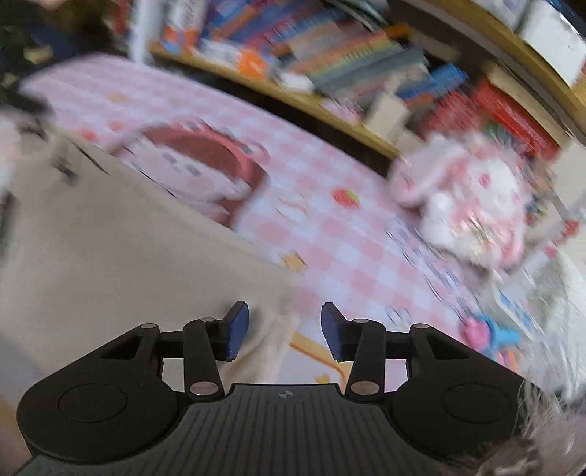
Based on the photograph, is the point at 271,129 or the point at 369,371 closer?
the point at 369,371

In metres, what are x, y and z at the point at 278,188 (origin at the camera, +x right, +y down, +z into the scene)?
(-0.005, -0.066, 0.315)

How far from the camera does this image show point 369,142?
1.331 feet

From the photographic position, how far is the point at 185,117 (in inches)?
14.03

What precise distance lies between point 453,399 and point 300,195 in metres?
0.29

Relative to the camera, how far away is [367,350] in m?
0.07

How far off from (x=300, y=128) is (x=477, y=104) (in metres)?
0.32

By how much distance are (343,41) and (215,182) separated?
34.6 cm

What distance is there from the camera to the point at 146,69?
1.447 feet

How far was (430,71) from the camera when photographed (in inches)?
13.59

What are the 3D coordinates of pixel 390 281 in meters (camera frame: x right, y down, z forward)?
(0.117, 0.040, 0.280)

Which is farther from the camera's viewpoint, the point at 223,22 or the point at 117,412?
the point at 223,22

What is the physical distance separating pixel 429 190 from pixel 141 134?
0.39 meters

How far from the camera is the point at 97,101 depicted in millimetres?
332

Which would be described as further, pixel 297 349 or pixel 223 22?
pixel 223 22

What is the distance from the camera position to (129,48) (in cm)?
48.6

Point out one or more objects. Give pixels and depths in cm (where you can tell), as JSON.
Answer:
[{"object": "pink checked cloth", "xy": [351, 238], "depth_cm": 30.0}, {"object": "beige garment", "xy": [110, 234]}]

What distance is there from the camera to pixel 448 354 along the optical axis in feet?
0.22
